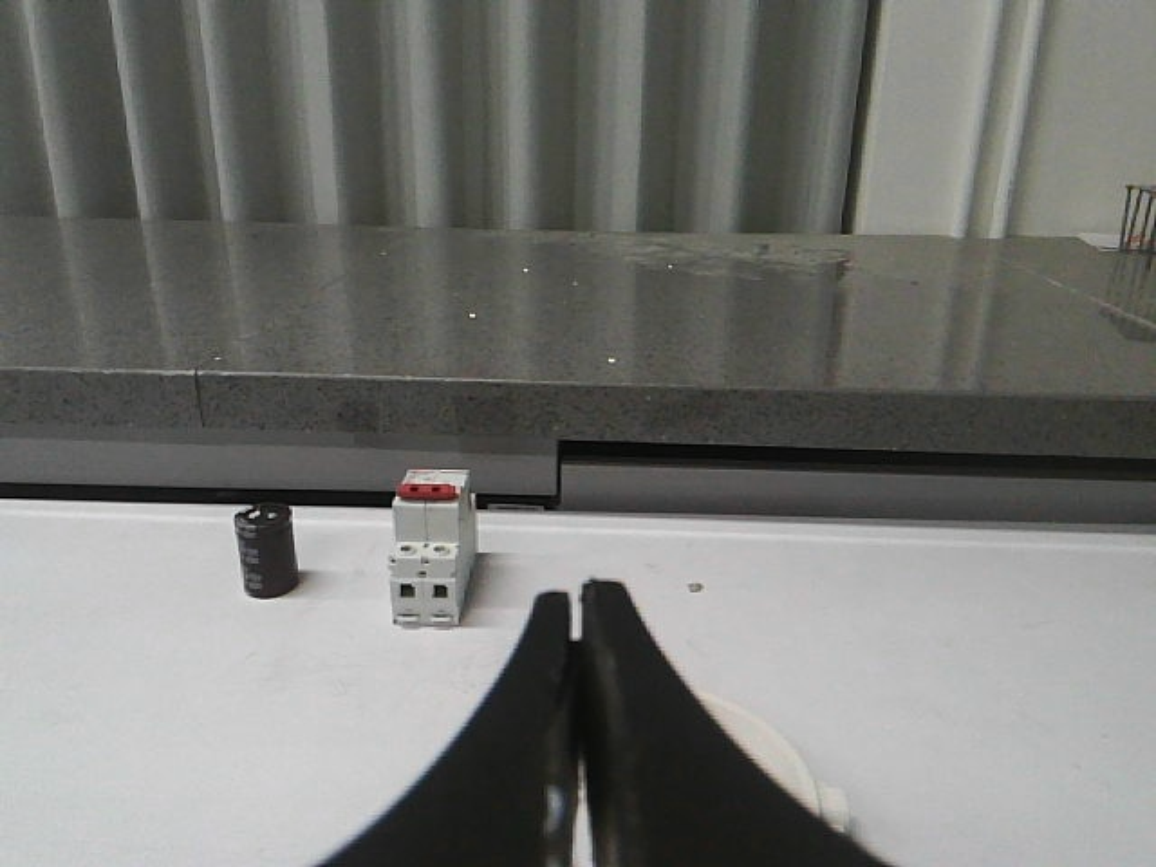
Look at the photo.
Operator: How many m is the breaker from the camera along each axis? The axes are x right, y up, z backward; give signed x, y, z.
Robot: (-0.072, -0.054, -0.468)
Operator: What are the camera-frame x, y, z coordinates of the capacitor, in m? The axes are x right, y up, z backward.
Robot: (-0.167, -0.062, -0.482)
